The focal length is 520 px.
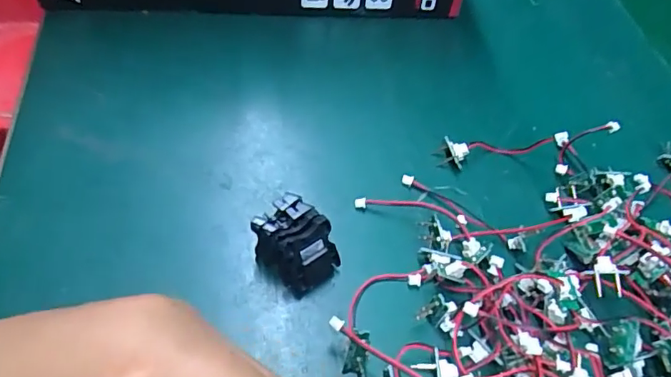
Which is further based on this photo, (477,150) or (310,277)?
(477,150)

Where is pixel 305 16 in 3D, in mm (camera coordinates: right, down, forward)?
(-18, -102, 310)

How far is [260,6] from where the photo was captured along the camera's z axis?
0.30m

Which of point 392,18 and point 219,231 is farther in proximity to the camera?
point 392,18

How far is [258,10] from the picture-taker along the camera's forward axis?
0.30m

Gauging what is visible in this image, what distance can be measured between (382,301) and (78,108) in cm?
16.6

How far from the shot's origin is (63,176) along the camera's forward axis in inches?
8.94

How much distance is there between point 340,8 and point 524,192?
0.501ft

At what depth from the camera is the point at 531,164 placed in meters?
0.25

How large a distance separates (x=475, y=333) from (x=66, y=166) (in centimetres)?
18.5

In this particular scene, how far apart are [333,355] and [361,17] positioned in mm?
199

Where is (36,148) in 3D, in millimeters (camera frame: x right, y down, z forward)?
(-132, -18, 230)

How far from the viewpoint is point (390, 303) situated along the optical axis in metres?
0.20

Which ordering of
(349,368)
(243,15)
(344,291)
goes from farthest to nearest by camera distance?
(243,15)
(344,291)
(349,368)

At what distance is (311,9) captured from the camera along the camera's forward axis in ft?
1.01

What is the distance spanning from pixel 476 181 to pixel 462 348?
0.270 ft

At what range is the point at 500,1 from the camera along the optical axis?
1.073 ft

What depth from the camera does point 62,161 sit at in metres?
0.23

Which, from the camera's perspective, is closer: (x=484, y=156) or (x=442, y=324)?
(x=442, y=324)

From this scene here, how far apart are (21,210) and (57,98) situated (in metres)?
0.06

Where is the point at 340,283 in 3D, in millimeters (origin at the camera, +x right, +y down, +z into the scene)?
(2, 38, 206)

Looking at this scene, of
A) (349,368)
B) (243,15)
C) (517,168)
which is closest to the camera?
(349,368)

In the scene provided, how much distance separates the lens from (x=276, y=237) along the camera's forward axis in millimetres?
192
